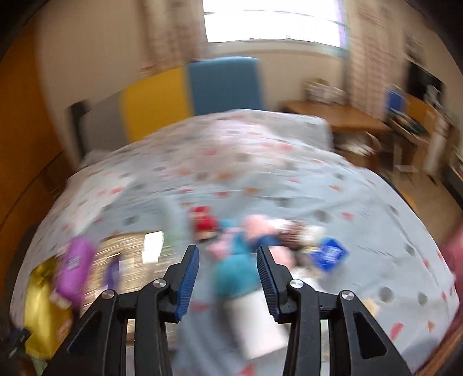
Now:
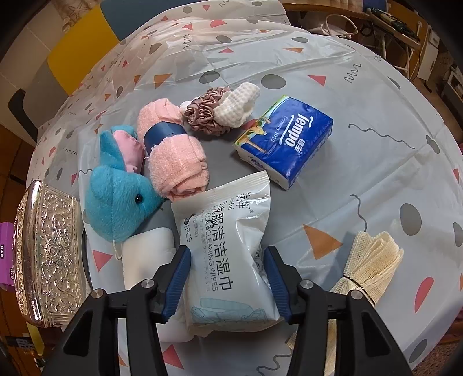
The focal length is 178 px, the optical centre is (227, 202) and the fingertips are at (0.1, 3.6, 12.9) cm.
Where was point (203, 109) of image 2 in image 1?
[291, 234]
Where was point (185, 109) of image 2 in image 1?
[278, 229]
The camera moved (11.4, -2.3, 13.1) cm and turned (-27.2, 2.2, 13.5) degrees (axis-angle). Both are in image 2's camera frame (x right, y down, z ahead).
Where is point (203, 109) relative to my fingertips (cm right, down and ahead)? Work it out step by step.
In image 1: (291, 234)
Lens distortion: too large to triangulate
Estimated depth ~ 14.1 cm
Right of the camera ~ -2.1 cm
Down from the camera ~ -8.2 cm
From the fingertips = (right, down, depth) - fingertips = (-2.1, -8.2, 14.1) - (0.1, 3.6, 12.9) = (-2.2, -11.8, 1.2) cm
Between the fingers? no
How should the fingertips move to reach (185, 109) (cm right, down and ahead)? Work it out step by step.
In image 1: (278, 229)
Lens distortion: too large to triangulate
Estimated depth ~ 16.7 cm
Right of the camera ~ -4.5 cm
Down from the camera ~ -9.9 cm
From the fingertips = (right, down, depth) - fingertips = (-4.5, -9.9, 16.7) - (0.1, 3.6, 12.9) = (-4.6, -13.5, 3.8) cm
Between the fingers? no
